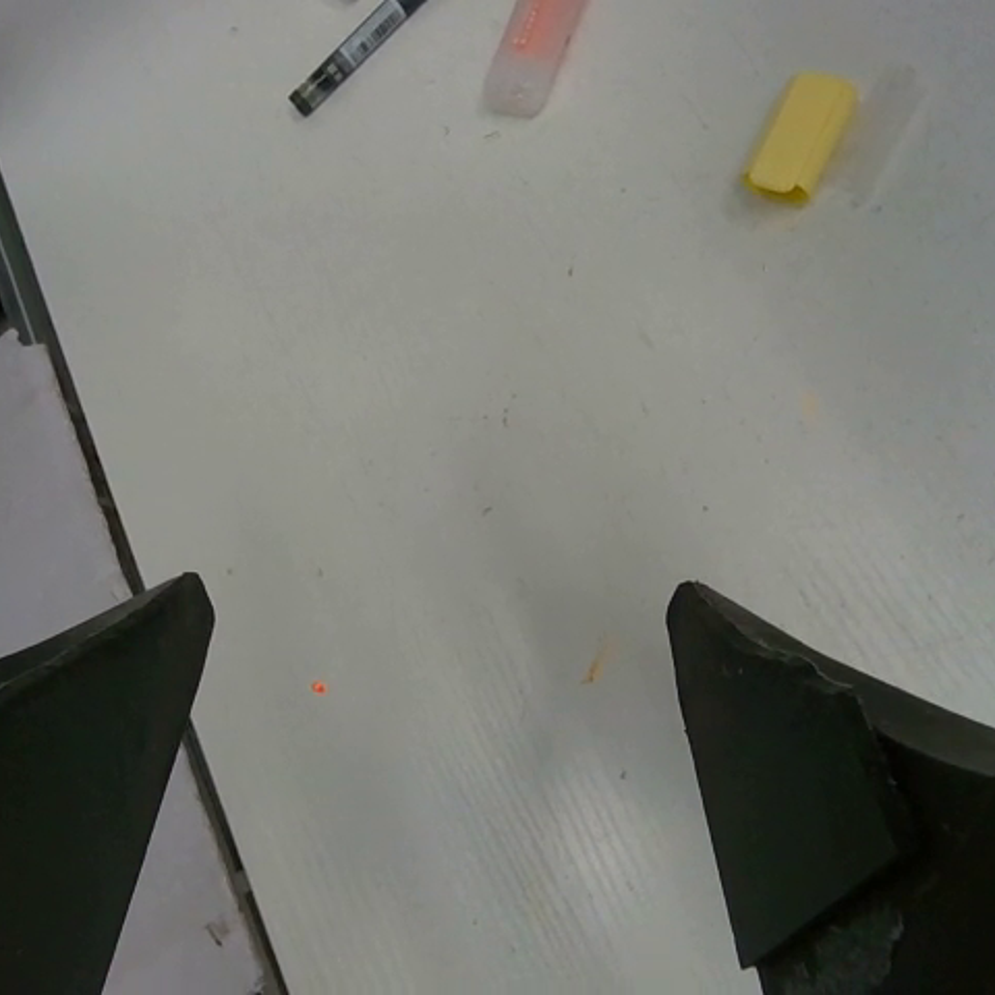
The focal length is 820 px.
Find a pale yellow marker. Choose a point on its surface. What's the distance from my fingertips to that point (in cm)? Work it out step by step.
Where the fingertips would meet: pixel (436, 599), depth: about 14.9 cm
Pale yellow marker: pixel (813, 115), depth: about 25.5 cm
Forward = object depth - fingertip depth = 25.5 - 14.9 = 10.6 cm
Right of the fingertips: about 11.5 cm
Down from the fingertips: about -14.1 cm
Total distance = sqrt(forward^2 + right^2 + down^2) = sqrt(10.6^2 + 11.5^2 + (-14.1)^2) = 21.1 cm
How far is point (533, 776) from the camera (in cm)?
25.7
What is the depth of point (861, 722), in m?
0.084
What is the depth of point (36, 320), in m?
0.363
